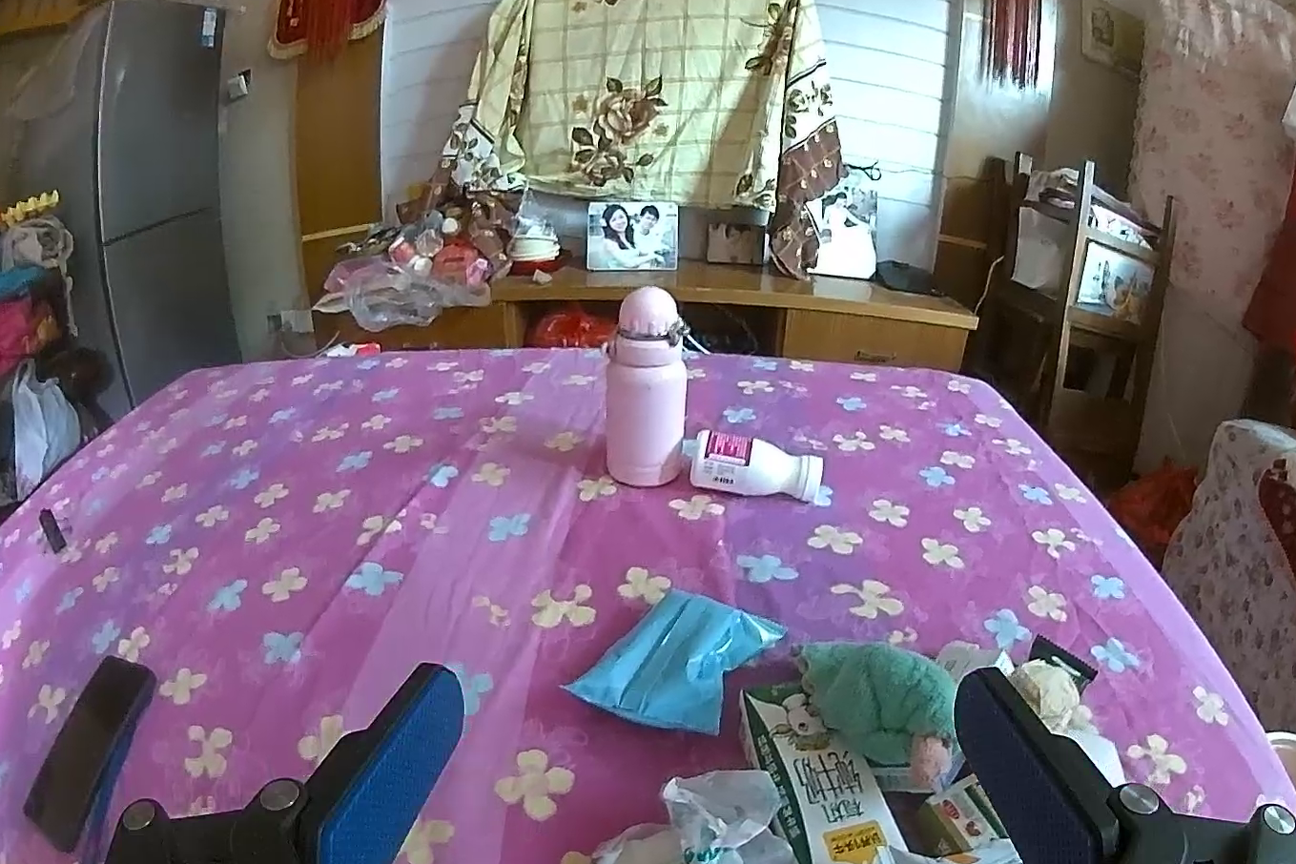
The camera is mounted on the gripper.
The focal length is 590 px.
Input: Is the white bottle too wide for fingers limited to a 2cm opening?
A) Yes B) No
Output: A
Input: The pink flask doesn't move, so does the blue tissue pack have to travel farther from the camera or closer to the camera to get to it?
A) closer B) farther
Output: B
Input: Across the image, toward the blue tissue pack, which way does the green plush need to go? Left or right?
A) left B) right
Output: A
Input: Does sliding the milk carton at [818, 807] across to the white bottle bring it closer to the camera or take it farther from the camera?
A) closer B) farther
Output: B
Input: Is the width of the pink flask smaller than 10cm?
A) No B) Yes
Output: B
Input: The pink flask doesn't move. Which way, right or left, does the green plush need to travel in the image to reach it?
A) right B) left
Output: B
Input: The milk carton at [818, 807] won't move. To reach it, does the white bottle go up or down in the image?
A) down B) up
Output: A
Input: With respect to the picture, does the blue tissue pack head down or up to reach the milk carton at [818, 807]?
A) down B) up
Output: A
